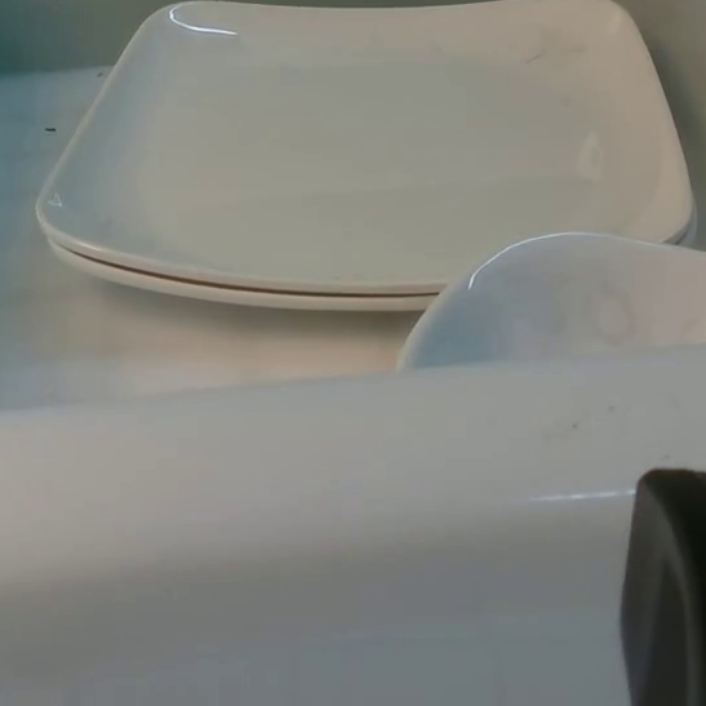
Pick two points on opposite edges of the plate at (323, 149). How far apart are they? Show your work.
Actual span ~ 24.6 cm
Opposite edges: (63, 153), (678, 141)
Apparent span = sqrt((678 - 63)**2 + (153 - 141)**2) = 615 px
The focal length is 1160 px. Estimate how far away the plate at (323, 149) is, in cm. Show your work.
Distance from the camera = focal length * actual span / apparent span = 1160 * 24.6 / 615 = 46.4 cm
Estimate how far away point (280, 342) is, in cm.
39.0
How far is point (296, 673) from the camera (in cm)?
15.8
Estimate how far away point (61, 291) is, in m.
0.43
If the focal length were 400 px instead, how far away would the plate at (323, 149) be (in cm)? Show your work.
Distance from the camera = focal length * actual span / apparent span = 400 * 24.6 / 615 = 16.0 cm
